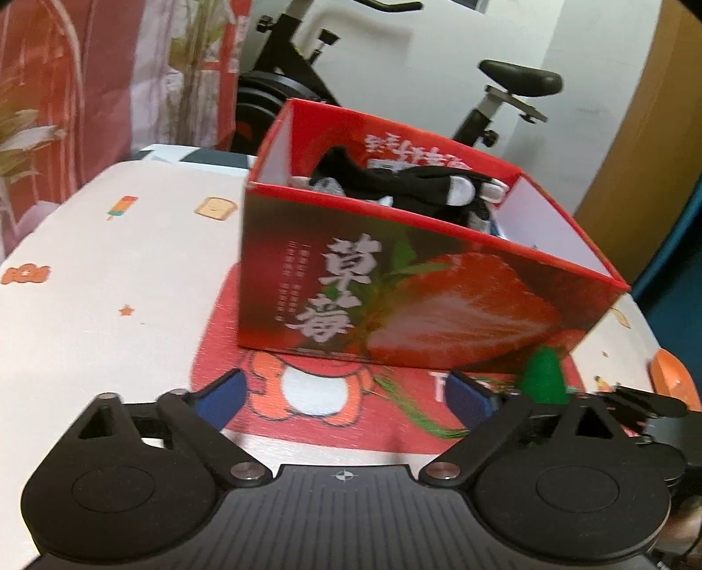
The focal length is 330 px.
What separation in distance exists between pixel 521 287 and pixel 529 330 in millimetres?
54

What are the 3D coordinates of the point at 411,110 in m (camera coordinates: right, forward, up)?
(0.215, 1.042, 0.615)

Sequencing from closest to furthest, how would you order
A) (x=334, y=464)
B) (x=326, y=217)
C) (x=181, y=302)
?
1. (x=326, y=217)
2. (x=334, y=464)
3. (x=181, y=302)

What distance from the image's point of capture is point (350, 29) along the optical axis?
87.2 centimetres

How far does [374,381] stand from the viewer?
0.24 metres

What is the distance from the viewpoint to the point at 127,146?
15.27 inches

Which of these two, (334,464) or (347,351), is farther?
(347,351)

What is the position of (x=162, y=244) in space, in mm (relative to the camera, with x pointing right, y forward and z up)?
(-182, 284, 40)

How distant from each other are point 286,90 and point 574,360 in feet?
2.86

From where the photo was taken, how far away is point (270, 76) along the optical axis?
0.75m

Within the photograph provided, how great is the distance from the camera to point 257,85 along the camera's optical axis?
754 mm

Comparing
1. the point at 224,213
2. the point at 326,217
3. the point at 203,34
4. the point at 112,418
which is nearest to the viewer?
the point at 112,418

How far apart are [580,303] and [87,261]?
0.43 meters

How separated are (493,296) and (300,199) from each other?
13.8cm

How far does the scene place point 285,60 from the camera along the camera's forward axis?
2.366ft

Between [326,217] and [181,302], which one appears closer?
[326,217]

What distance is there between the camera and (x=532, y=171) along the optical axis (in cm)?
91.8

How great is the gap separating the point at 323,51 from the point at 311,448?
116.4cm

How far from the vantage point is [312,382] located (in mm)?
226

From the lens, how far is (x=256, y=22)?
68.8cm

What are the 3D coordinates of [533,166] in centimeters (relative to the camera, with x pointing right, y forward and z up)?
(59.4, 91.1, 39.0)

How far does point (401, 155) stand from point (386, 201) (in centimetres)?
9.3

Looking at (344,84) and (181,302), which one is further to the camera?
(344,84)
